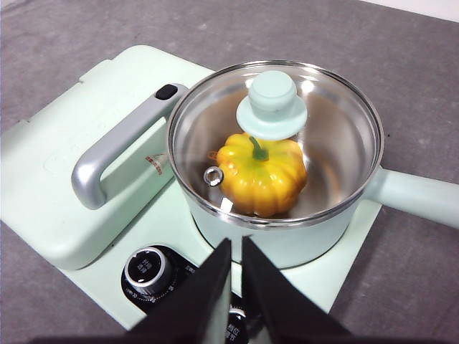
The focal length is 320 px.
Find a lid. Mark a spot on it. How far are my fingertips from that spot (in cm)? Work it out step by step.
Where the fingertips would meet: pixel (237, 248), depth ~ 12.3 cm
Lid: pixel (338, 147), depth ~ 26.0 cm
Forward = object depth - fingertip depth = 26.0 - 12.3 = 13.7 cm
Right of the fingertips ~ 8.2 cm
Down from the fingertips ~ -4.9 cm
Straight-line distance = sqrt(forward**2 + right**2 + down**2) = sqrt(13.7**2 + 8.2**2 + (-4.9)**2) = 16.7 cm
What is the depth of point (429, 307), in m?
0.293
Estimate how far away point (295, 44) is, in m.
0.535
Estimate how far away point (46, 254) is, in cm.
26.6
